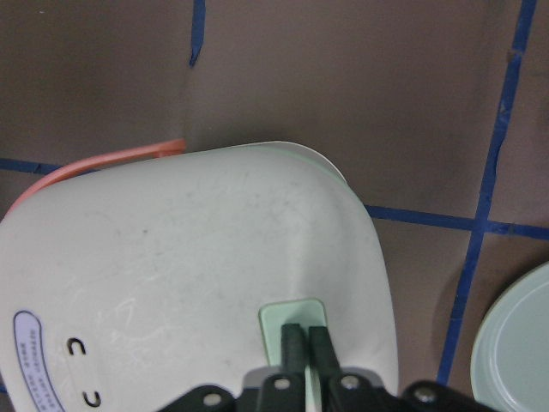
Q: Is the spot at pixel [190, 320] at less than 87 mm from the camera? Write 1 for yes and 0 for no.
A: 0
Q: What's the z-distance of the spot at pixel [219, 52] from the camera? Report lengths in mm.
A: 317 mm
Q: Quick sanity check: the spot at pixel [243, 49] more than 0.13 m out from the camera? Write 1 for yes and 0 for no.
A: 1
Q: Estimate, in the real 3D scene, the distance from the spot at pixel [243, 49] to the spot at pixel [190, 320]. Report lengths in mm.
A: 230 mm
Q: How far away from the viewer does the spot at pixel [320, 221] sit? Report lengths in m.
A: 0.153 m
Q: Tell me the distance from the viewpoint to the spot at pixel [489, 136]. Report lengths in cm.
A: 30.7 cm
